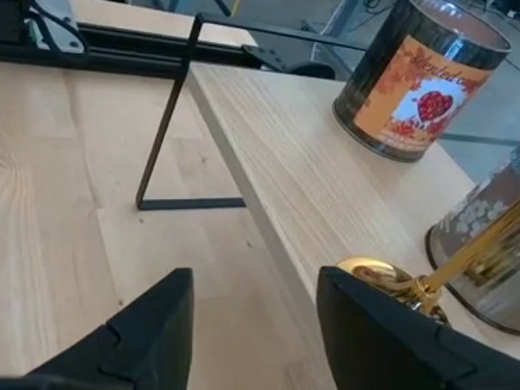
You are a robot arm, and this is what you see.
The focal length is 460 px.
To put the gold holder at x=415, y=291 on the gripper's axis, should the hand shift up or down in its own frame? Down.
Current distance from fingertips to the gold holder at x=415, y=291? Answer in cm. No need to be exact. Roughly 11cm.
